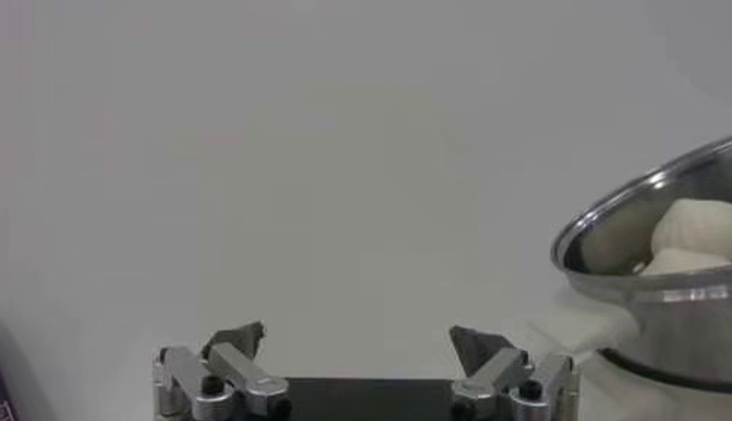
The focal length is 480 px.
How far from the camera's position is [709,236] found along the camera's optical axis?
409 millimetres

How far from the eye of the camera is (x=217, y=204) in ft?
2.322

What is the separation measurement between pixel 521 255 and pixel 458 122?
0.210 m

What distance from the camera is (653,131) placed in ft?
2.221

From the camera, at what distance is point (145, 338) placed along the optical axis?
0.721 metres

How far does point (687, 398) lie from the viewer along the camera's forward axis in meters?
0.308

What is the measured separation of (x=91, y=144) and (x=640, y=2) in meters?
0.803

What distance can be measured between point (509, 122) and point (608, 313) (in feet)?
1.343

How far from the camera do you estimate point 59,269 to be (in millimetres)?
720

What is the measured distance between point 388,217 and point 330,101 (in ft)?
0.610

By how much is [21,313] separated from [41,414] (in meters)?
0.166

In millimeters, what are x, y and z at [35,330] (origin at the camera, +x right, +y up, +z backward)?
(-522, -190, -727)

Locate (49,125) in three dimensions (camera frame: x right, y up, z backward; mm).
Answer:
(-486, 130, -709)

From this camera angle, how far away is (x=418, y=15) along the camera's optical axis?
68.1 centimetres

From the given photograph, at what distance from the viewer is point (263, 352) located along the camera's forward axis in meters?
0.716

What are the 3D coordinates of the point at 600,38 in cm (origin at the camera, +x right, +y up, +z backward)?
(31.7, 23.2, -66.9)

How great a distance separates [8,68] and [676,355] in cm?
89.5

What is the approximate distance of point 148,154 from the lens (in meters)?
0.707
